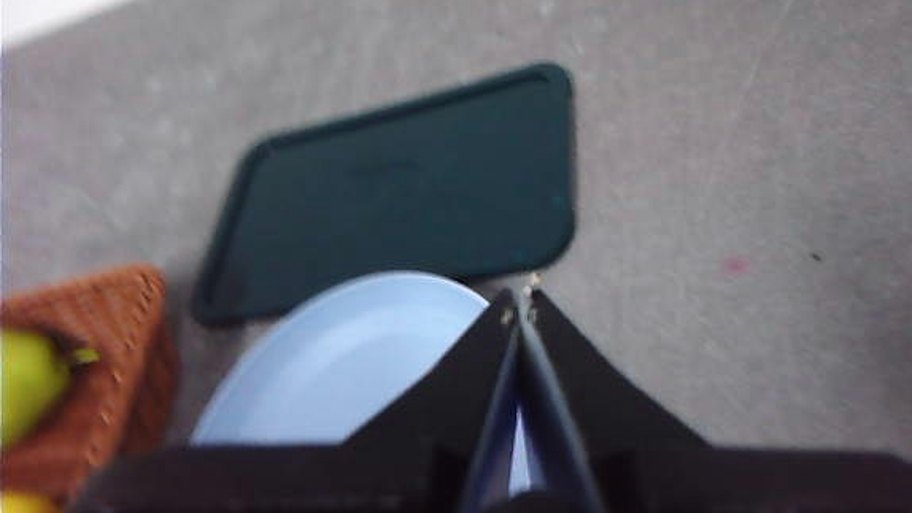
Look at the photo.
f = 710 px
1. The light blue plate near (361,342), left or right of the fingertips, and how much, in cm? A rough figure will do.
It comes to 9 cm to the left.
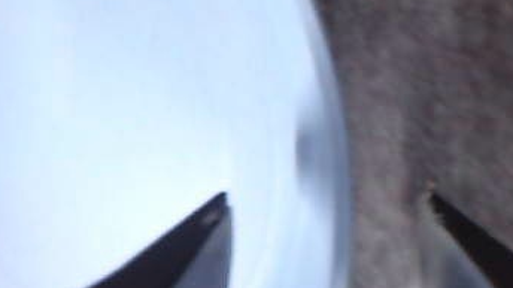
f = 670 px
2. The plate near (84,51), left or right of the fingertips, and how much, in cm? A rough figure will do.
It comes to 6 cm to the left.
